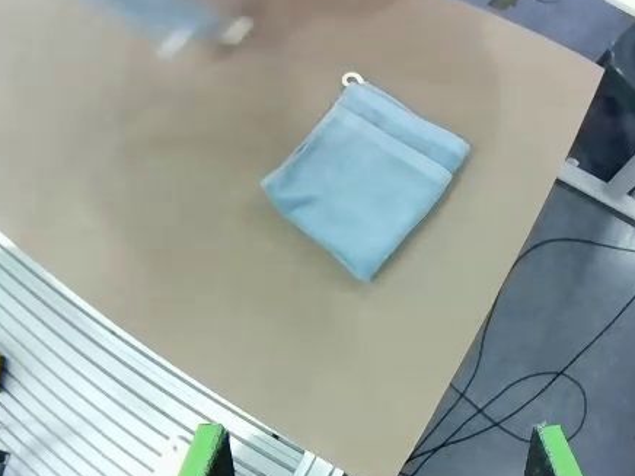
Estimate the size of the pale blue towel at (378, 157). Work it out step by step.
Real span ≈ 19.1 cm
Edge pixels: (310, 237), (415, 115)
Span in pixels = sqrt((415 - 310)^2 + (237 - 115)^2) = 161 px
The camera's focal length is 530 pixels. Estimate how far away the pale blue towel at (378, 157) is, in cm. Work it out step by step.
Distance = focal length * real span / span in pixels = 530 * 19.1 / 161 = 62.9 cm
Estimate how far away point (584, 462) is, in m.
1.37
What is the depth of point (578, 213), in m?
1.49
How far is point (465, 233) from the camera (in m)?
0.60
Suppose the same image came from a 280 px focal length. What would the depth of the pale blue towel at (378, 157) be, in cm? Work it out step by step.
Distance = focal length * real span / span in pixels = 280 * 19.1 / 161 = 33.2 cm
